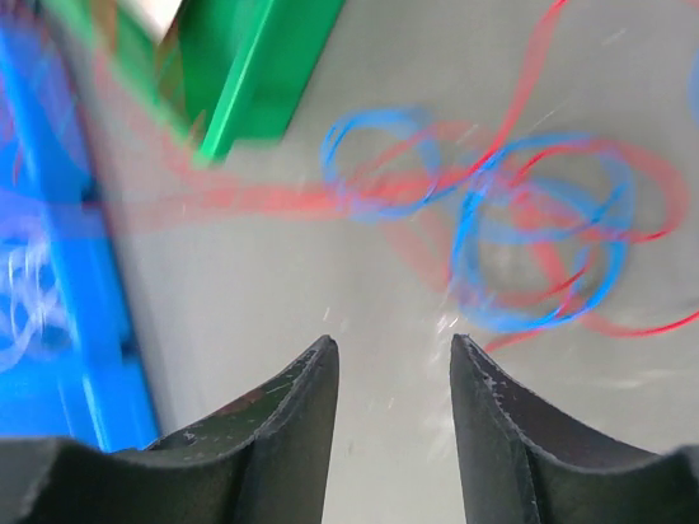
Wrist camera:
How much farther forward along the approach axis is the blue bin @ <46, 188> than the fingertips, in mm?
~258 millimeters

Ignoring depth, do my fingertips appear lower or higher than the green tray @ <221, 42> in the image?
lower

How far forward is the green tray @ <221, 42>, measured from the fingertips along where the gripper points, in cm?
~27.0 centimeters

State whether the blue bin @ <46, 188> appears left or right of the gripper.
left

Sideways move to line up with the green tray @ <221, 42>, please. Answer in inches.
5.0 inches to the left

